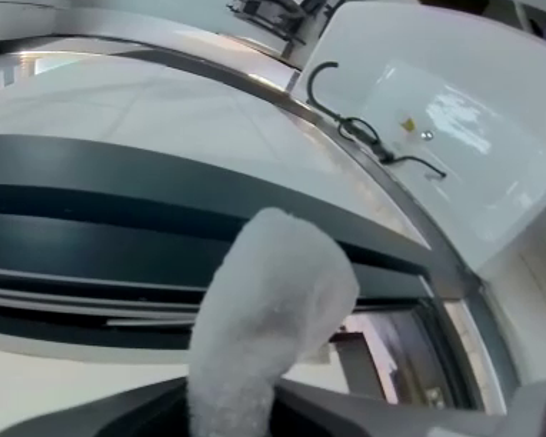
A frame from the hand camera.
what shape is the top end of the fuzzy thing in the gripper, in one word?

rounded

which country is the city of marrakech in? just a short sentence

marrakech is in morocco.

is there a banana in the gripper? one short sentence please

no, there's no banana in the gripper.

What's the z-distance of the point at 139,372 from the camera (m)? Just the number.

0.116

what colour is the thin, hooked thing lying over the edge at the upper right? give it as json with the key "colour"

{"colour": "black"}

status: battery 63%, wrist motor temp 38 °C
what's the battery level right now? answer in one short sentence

the battery is at 63%.

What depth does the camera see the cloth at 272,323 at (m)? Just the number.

0.081

